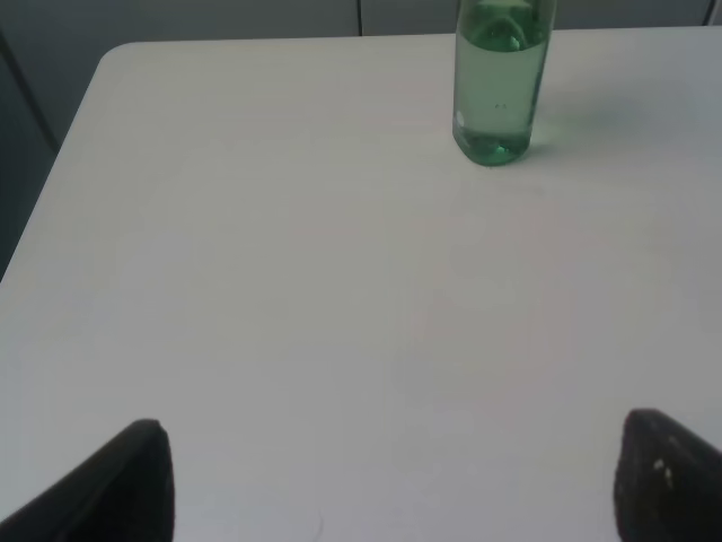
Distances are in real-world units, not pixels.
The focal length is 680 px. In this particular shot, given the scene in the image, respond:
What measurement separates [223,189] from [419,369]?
0.22 metres

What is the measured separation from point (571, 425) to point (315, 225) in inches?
8.95

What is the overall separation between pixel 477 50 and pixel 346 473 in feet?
0.95

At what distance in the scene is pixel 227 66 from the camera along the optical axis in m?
0.64

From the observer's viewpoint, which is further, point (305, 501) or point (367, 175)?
point (367, 175)

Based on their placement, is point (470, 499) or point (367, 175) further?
point (367, 175)

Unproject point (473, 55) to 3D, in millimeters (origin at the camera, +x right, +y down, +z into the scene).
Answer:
(78, -145, 475)

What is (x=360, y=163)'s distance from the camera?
0.55 meters

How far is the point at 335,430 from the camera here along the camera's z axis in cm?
40.9

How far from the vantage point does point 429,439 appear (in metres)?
0.40

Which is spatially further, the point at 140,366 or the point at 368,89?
the point at 368,89

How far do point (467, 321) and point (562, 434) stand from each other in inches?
3.66

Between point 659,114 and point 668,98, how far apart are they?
23mm

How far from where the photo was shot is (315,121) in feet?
1.92

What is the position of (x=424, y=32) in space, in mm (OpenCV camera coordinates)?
(72, -262, 769)

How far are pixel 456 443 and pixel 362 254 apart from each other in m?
0.15

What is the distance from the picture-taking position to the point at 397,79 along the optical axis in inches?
24.23

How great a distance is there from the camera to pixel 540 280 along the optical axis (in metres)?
0.47

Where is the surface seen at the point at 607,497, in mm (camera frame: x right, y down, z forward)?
(135, 125, 376)

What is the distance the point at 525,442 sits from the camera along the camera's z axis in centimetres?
39.9

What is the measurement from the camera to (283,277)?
0.48 metres
